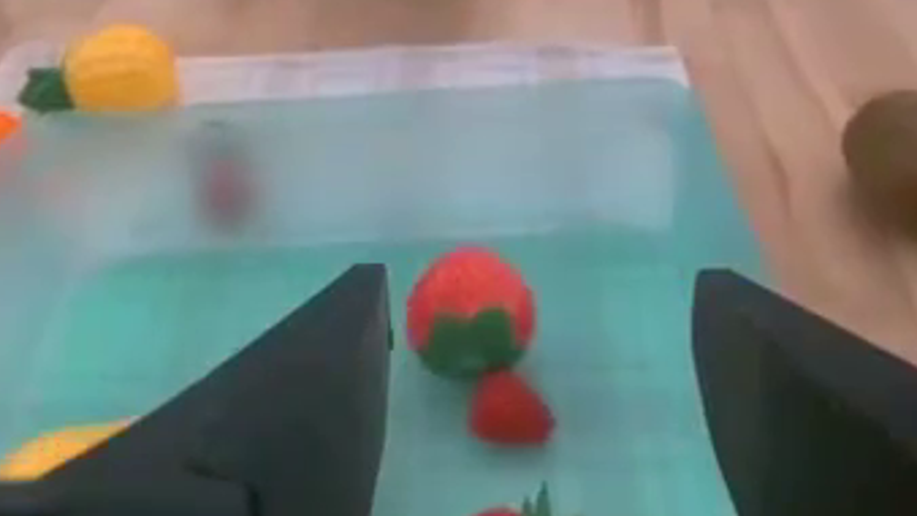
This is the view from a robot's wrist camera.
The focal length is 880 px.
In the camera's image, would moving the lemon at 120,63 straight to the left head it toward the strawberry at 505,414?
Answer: No.
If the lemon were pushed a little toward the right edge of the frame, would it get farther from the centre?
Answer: No.
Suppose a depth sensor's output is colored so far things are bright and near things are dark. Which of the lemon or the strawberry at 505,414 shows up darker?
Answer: The strawberry.
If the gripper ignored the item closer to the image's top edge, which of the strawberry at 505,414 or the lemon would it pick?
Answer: The strawberry.
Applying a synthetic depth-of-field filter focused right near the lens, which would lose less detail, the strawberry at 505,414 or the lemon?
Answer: The strawberry.
